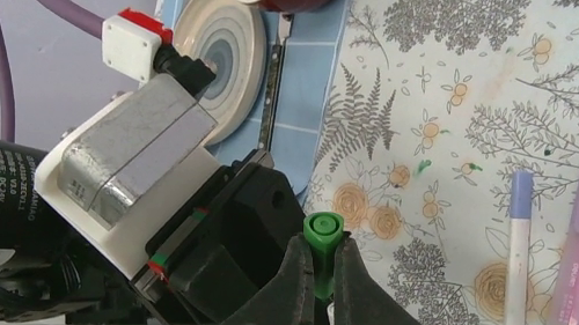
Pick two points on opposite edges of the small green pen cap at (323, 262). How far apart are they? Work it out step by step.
Real span ≈ 2.6 cm
Endpoints: (323, 213), (323, 298)
Apparent span = 298 - 213 = 85 px
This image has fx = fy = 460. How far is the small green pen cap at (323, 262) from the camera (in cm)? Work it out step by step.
Distance from the camera = focal length * real span / apparent span = 460 * 2.6 / 85 = 14.1 cm
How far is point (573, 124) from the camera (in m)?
0.279
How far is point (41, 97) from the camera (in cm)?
64.3
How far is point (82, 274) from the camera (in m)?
0.248
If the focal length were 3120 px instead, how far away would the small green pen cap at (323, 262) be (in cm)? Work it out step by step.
Distance from the camera = focal length * real span / apparent span = 3120 * 2.6 / 85 = 95.4 cm
